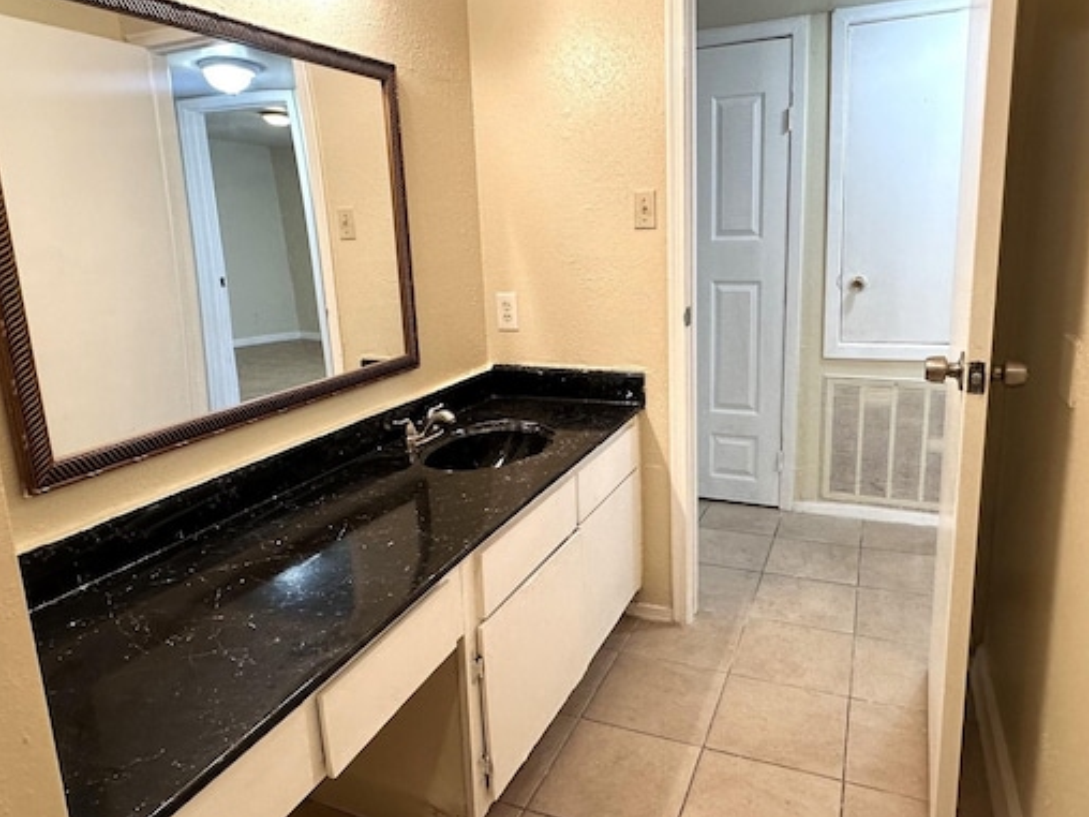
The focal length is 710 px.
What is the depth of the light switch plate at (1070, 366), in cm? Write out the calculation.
Endpoints: (1071, 332), (1065, 407)
True size ≈ 12.9 cm
Size in the image = √((1071 - 1065)² + (407 - 332)²) = 75 px
Distance from the camera = focal length · true size / size in the image = 710 · 12.9 / 75 = 122.1 cm
